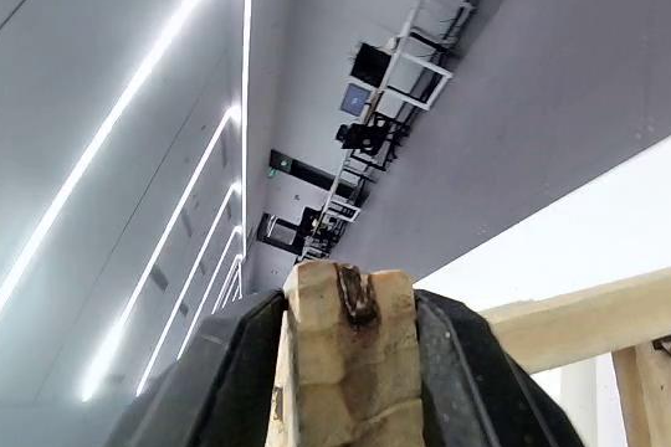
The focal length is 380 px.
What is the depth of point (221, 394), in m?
0.06
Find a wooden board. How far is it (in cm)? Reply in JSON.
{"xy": [556, 332], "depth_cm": 10.8}
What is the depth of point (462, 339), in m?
0.07
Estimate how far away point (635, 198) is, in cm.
34.5
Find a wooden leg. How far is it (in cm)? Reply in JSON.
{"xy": [650, 406], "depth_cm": 13.5}
